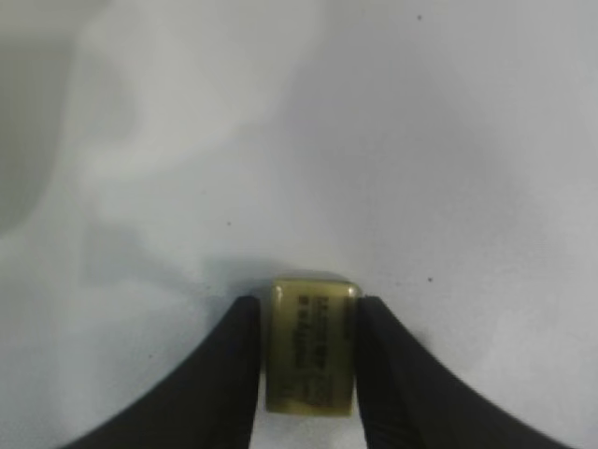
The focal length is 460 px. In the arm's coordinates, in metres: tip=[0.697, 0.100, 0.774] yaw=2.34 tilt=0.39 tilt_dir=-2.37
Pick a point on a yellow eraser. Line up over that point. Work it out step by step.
Yellow eraser: at (312, 327)
Spot straight below the gripper: (308, 330)
Offset right in the image ~ 0.001 m
Offset up in the image ~ 0.002 m
Image right, in the arm's axes = (cos(yaw), sin(yaw)) = (cos(2.34), sin(2.34)) = (-0.696, 0.718)
Image up, in the arm's axes = (-sin(yaw), cos(yaw)) = (-0.718, -0.696)
Move = offset right * image right + offset up * image up = 0.001 * (-0.696, 0.718) + 0.002 * (-0.718, -0.696) = (-0.002, -0.001) m
Goal = tip + move = (0.697, 0.100) + (-0.002, -0.001) = (0.695, 0.099) m
Length of the move = sqrt((-0.002)**2 + (-0.001)**2) = 0.002 m
Already lined up (within 0.02 m)? 0.002 < 0.02, so yes
